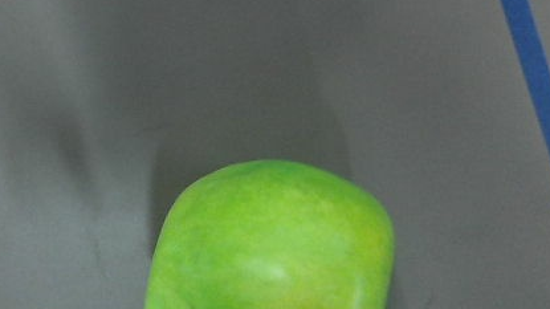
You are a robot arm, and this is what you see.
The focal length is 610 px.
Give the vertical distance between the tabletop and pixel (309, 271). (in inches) 2.3 in
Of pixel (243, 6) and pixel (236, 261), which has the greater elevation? pixel (236, 261)
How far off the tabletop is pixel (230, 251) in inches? 2.2 in
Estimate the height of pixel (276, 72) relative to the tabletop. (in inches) 0.0 in
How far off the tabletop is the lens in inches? 9.0 in
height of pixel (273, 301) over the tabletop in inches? 2.4 in
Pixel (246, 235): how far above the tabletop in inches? 2.1 in
